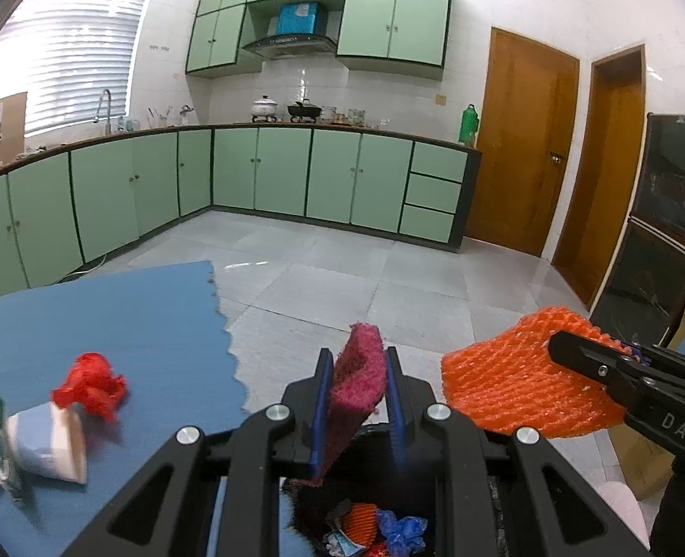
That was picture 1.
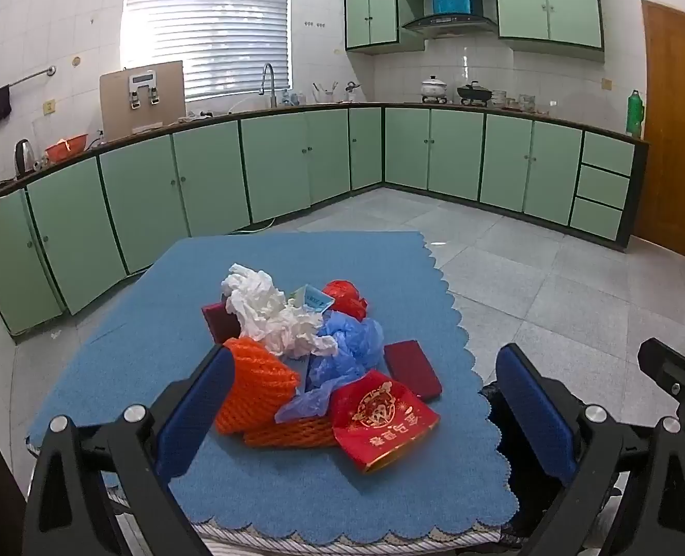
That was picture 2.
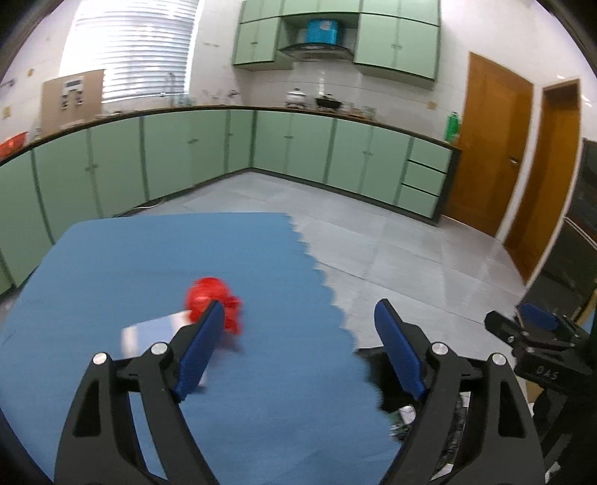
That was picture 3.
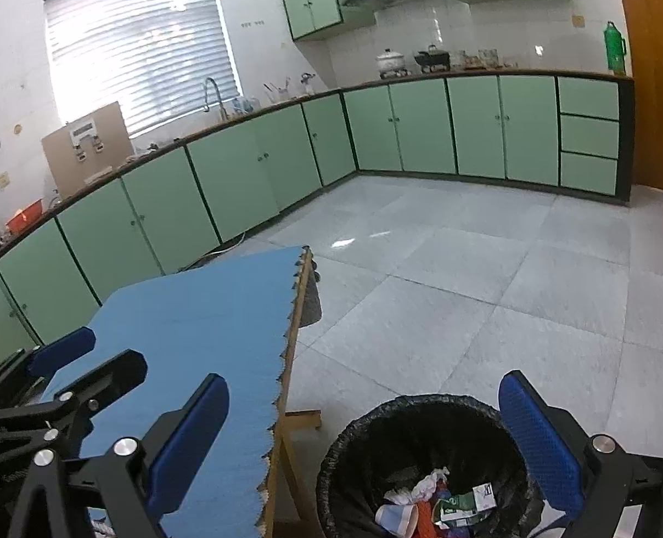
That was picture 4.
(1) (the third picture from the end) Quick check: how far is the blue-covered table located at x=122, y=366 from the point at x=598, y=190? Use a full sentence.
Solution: The distance separating the blue-covered table located at x=122, y=366 and the point at x=598, y=190 is roughly 7.7 feet.
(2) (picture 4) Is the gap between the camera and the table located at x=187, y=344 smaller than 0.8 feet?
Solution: Nope
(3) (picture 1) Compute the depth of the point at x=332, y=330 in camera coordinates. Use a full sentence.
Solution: In camera coordinates, the point at x=332, y=330 has a depth of 3.7 feet.
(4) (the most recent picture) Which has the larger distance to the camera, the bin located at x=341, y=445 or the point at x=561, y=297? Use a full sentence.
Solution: Checking the bin located at x=341, y=445 against the point at x=561, y=297, the farther from the camera turns out to be the point at x=561, y=297.
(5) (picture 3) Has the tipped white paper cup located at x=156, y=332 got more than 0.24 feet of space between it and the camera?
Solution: Yep
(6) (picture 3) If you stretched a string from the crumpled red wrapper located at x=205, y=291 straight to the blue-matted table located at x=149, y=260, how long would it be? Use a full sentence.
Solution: The straight-line distance between the crumpled red wrapper located at x=205, y=291 and the blue-matted table located at x=149, y=260 is 0.5 feet.
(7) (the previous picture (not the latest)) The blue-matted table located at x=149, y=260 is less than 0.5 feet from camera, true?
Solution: Nope
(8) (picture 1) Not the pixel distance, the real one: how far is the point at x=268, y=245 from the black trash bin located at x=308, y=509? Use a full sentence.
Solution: A string stretched from the point at x=268, y=245 to the black trash bin located at x=308, y=509 would measure 5.3 feet.
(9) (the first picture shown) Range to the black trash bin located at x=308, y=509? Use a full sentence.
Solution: The black trash bin located at x=308, y=509 lies at roughly 1.1 feet from the camera.
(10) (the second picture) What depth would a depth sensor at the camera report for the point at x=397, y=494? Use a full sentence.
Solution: The point at x=397, y=494 appears at a camera distance of 0.7 feet.
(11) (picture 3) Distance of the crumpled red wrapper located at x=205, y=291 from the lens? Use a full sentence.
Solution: The depth at the crumpled red wrapper located at x=205, y=291 is 0.7 feet.
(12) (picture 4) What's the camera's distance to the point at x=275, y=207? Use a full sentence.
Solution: Measured from the camera, the point at x=275, y=207 is 7.4 feet away.
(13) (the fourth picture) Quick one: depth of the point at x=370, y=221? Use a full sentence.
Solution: The point at x=370, y=221 has a depth from the camera of 6.3 feet.
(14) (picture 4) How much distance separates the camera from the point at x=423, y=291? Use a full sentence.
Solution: The camera is separated from the point at x=423, y=291 by 4.1 feet.
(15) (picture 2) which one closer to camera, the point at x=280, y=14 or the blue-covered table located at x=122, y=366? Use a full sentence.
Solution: Between the point at x=280, y=14 and the blue-covered table located at x=122, y=366, the one more in the foreground is the blue-covered table located at x=122, y=366.
